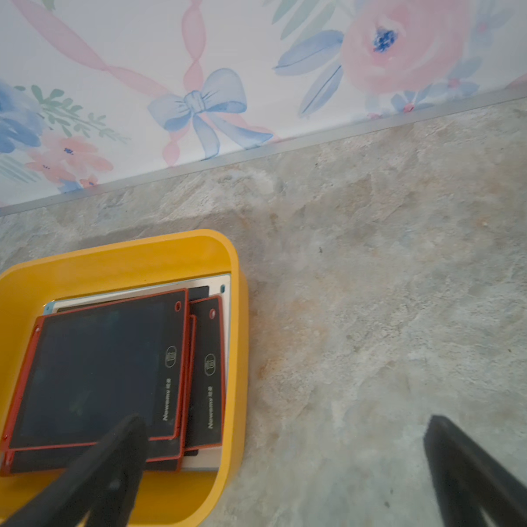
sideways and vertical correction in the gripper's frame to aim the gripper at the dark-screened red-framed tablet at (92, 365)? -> 9.1 in to the left, then 6.5 in down.
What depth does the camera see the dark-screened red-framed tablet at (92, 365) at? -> 13.5 in.
